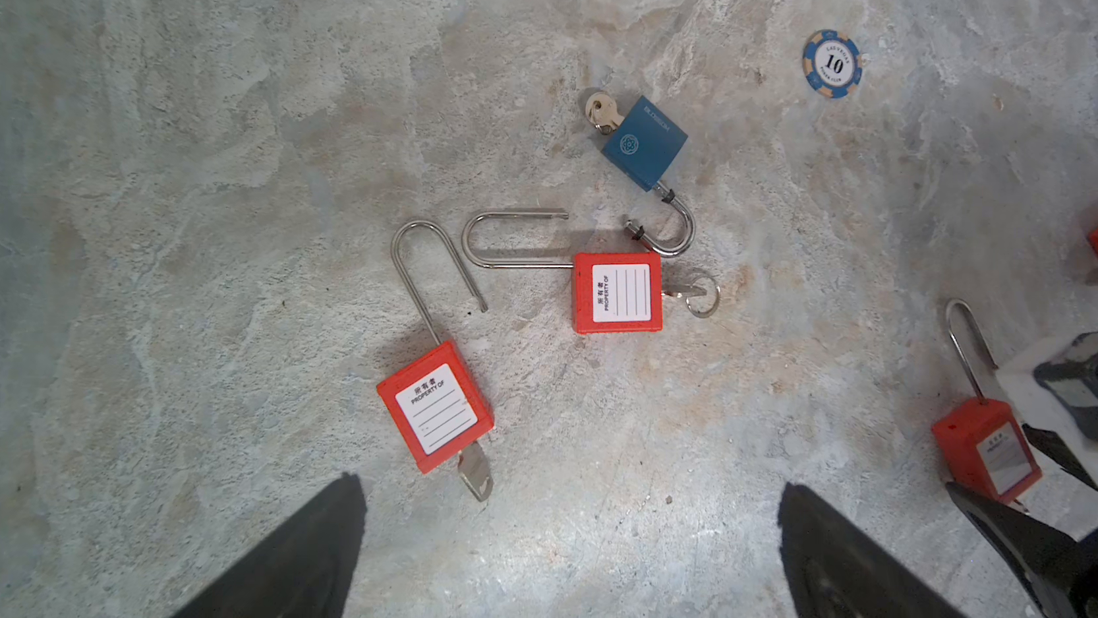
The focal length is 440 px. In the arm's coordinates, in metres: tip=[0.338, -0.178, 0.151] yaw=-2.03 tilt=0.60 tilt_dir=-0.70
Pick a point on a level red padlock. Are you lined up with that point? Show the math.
Level red padlock: at (616, 293)
Going straight down, the gripper lands at: (520, 383)
Error right in the image ≈ 0.046 m
Error up in the image ≈ 0.044 m
Image right, in the arm's axes = (cos(yaw), sin(yaw)) = (cos(-2.03), sin(-2.03)) = (-0.443, -0.896)
Image up, in the arm's axes = (-sin(yaw), cos(yaw)) = (0.896, -0.443)
Move = error right · image right + error up · image up = 0.046 · (-0.443, -0.896) + 0.044 · (0.896, -0.443) = (0.019, -0.061) m
New position = tip + move = (0.338, -0.178) + (0.019, -0.061) = (0.357, -0.239) m
Length of the move = √(0.019² + (-0.061)²) = 0.064 m
Lined up (within 0.02 m)? 0.064 ≥ 0.02, so no
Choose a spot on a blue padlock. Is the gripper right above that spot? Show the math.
Blue padlock: at (642, 141)
Going straight down, the gripper lands at: (520, 383)
Error right in the image ≈ 0.063 m
Error up in the image ≈ 0.120 m
Image right, in the arm's axes = (cos(yaw), sin(yaw)) = (cos(-2.03), sin(-2.03)) = (-0.443, -0.896)
Image up, in the arm's axes = (-sin(yaw), cos(yaw)) = (0.896, -0.443)
Move = error right · image right + error up · image up = 0.063 · (-0.443, -0.896) + 0.120 · (0.896, -0.443) = (0.080, -0.110) m
New position = tip + move = (0.338, -0.178) + (0.080, -0.110) = (0.418, -0.288) m
Length of the move = √(0.080² + (-0.110)²) = 0.136 m
Lined up (within 0.02 m)? 0.136 ≥ 0.02, so no
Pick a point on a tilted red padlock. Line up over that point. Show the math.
Tilted red padlock: at (435, 408)
Going straight down, the gripper lands at: (520, 383)
Error right in the image ≈ -0.041 m
Error up in the image ≈ -0.006 m
Image right, in the arm's axes = (cos(yaw), sin(yaw)) = (cos(-2.03), sin(-2.03)) = (-0.443, -0.896)
Image up, in the arm's axes = (-sin(yaw), cos(yaw)) = (0.896, -0.443)
Move = error right · image right + error up · image up = -0.041 · (-0.443, -0.896) + (-0.006) · (0.896, -0.443) = (0.013, 0.039) m
New position = tip + move = (0.338, -0.178) + (0.013, 0.039) = (0.351, -0.139) m
Length of the move = √(0.013² + 0.039²) = 0.041 m
Lined up before the move (within 0.02 m)? 0.041 ≥ 0.02, so no
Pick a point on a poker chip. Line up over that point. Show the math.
Poker chip: at (834, 65)
Going straight down, the gripper lands at: (520, 383)
Error right in the image ≈ 0.193 m
Error up in the image ≈ 0.178 m
Image right, in the arm's axes = (cos(yaw), sin(yaw)) = (cos(-2.03), sin(-2.03)) = (-0.443, -0.896)
Image up, in the arm's axes = (-sin(yaw), cos(yaw)) = (0.896, -0.443)
Move = error right · image right + error up · image up = 0.193 · (-0.443, -0.896) + 0.178 · (0.896, -0.443) = (0.074, -0.252) m
New position = tip + move = (0.338, -0.178) + (0.074, -0.252) = (0.412, -0.430) m
Length of the move = √(0.074² + (-0.252)²) = 0.263 m
Lined up before the move (within 0.02 m)? 0.263 ≥ 0.02, so no
